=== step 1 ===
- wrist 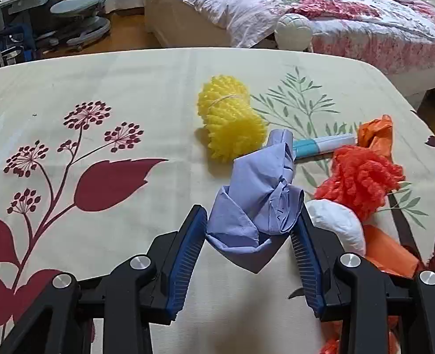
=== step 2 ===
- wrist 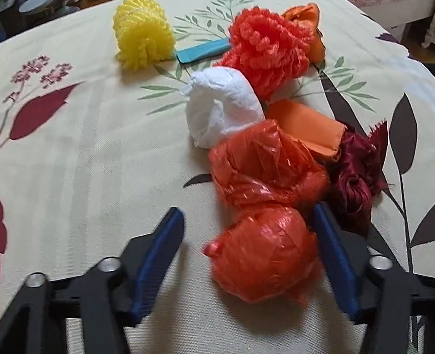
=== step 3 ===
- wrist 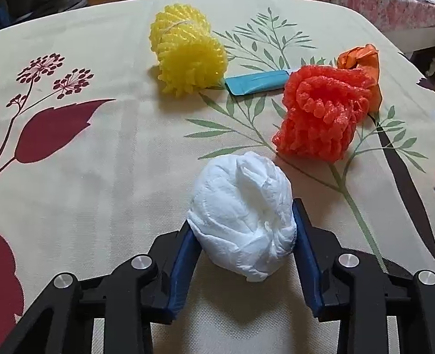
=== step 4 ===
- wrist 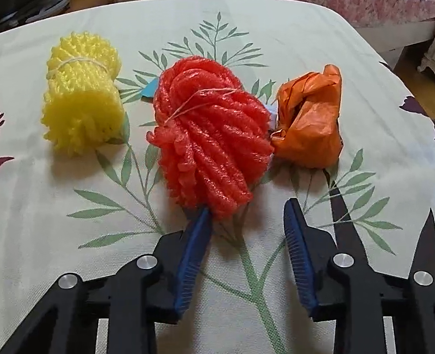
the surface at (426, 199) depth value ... 14.4 centimetres
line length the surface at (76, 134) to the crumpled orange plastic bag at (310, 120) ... 12.5 centimetres
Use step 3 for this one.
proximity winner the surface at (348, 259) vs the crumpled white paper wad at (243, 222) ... the surface at (348, 259)
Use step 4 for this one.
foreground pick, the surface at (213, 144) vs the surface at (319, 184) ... the surface at (213, 144)
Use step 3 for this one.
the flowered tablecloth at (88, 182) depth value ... 14.7 centimetres
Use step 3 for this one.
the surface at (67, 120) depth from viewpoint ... 17.5 centimetres
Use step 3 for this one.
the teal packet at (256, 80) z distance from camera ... 19.4 centimetres
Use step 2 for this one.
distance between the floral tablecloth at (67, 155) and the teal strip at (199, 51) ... 13.5 centimetres
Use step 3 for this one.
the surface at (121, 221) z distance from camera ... 13.5 centimetres
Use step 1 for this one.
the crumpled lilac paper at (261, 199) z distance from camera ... 10.7 centimetres
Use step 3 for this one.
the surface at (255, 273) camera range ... 9.5 centimetres
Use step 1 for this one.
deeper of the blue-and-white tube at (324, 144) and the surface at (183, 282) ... the blue-and-white tube at (324, 144)
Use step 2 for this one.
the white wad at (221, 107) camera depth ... 12.5 centimetres
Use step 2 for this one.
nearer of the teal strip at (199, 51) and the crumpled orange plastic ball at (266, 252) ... the crumpled orange plastic ball
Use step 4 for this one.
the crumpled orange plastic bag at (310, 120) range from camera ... 13.2 centimetres
